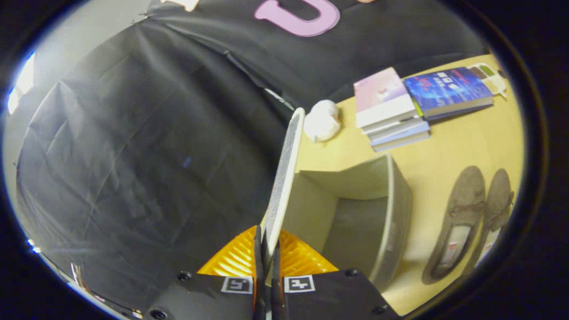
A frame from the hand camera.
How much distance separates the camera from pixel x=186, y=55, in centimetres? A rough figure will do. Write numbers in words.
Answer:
sixty-three centimetres
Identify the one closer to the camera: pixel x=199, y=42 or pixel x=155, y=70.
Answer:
pixel x=155, y=70
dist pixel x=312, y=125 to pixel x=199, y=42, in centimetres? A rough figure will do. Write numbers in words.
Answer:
seventy-seven centimetres
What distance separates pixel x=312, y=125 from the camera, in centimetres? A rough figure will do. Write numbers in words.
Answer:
sixty-one centimetres
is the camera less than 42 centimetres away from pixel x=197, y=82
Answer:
no
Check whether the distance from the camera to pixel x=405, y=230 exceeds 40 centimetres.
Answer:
no
